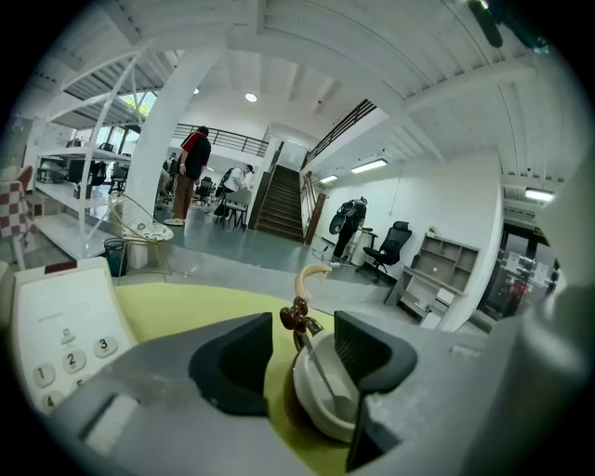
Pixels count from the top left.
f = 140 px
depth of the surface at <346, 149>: 2.6 meters
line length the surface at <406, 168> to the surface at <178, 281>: 3.9 meters
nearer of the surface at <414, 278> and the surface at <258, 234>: The surface at <414, 278>
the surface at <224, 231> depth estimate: 2.2 meters
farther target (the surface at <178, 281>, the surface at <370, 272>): The surface at <370, 272>
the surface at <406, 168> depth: 2.2 meters
